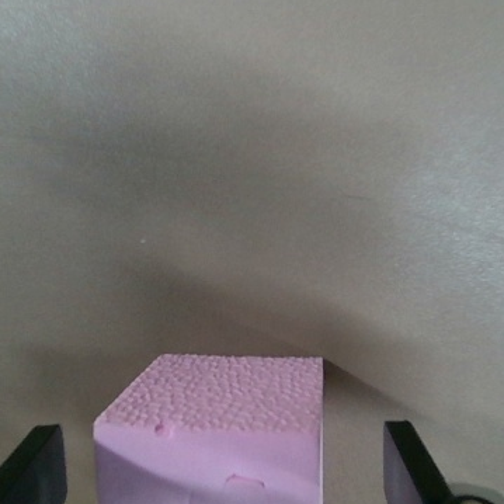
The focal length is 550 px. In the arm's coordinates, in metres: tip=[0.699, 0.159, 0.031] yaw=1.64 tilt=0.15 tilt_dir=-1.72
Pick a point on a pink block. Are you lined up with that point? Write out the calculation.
Pink block: at (209, 444)
Going straight down, the gripper lands at: (226, 430)
Gap right in the image: about 0.002 m
Gap up in the image: about 0.008 m, ignoring height (the point only appears below the landing spot because of the viewpoint)
Image right, in the arm's axes = (cos(yaw), sin(yaw)) = (cos(1.64), sin(1.64)) = (-0.069, 0.998)
Image up, in the arm's axes = (-sin(yaw), cos(yaw)) = (-0.998, -0.069)
Move = gap right * image right + gap up * image up = 0.002 * (-0.069, 0.998) + 0.008 * (-0.998, -0.069) = (-0.008, 0.001) m
Goal = tip + move = (0.699, 0.159) + (-0.008, 0.001) = (0.691, 0.160) m
Distance to move = sqrt((-0.008)^2 + 0.001^2) = 0.008 m
Lined up (within 0.02 m)? 0.008 < 0.02, so yes
